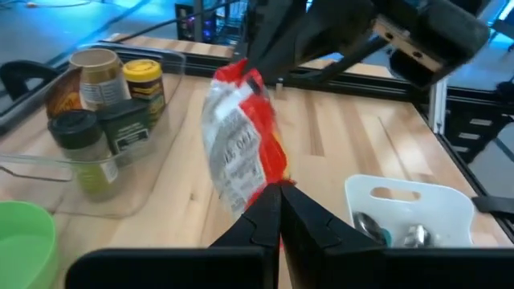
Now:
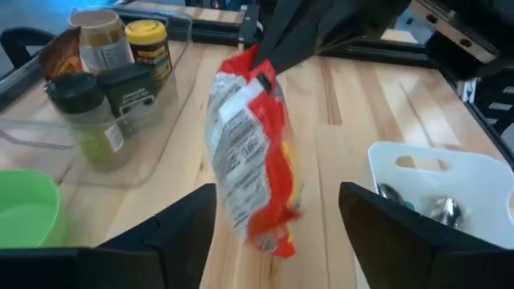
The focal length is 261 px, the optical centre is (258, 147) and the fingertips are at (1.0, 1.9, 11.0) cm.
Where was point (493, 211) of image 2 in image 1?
[458, 236]
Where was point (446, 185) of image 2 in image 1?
[417, 214]
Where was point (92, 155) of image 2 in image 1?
[88, 187]
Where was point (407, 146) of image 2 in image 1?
[381, 178]
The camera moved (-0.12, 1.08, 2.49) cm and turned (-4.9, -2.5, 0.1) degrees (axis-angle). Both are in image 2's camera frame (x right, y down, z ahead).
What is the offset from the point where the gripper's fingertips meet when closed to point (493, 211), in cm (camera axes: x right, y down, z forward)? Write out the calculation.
In image 1: (458, 236)
Lens distortion: small
With the camera's turn undone = (458, 236) rotated by (4.9, 2.5, -0.1) degrees = (471, 214)
Disparity in x = 471 - 493 = -22 px
Pixels from centre = 471 - 258 = 213 px
Depth = (focal length * move right - pixels from centre * move ahead) / disparity = (261 * (-0.12) - 213 * 2.49) / (-22) = (-31.32 - 530.37) / (-22) = -561.69 / (-22) = 25.5 cm
Right of the camera ≈ 23.3 cm
Down from the camera ≈ 6.4 cm
From the fingertips = (right, down, depth) - fingertips = (23.3, 6.4, 25.5) - (1.0, 1.9, 11.0) = (22.3, 4.5, 14.5) cm
Is that point where the fingertips would close? no
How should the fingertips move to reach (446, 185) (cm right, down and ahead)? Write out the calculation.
In image 1: (417, 214)
Lens distortion: small
With the camera's turn undone = (417, 214) rotated by (4.9, 2.5, -0.1) degrees = (430, 192)
Disparity in x = 430 - 446 = -16 px
Pixels from centre = 430 - 258 = 172 px
Depth = (focal length * move right - pixels from centre * move ahead) / disparity = (261 * (-0.12) - 172 * 2.49) / (-16) = (-31.32 - 428.28) / (-16) = -459.6 / (-16) = 28.7 cm
Right of the camera ≈ 20.9 cm
Down from the camera ≈ 4.3 cm
From the fingertips = (right, down, depth) - fingertips = (20.9, 4.3, 28.7) - (1.0, 1.9, 11.0) = (19.9, 2.4, 17.7) cm
Is that point where the fingertips would close? no
